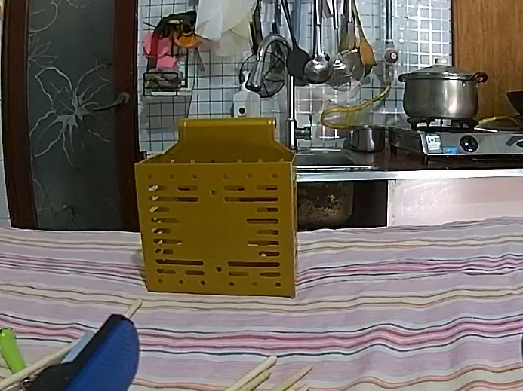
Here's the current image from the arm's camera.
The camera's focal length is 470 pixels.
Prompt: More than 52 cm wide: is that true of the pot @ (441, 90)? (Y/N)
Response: N

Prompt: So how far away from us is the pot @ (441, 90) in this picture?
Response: Approximately 1.379 m

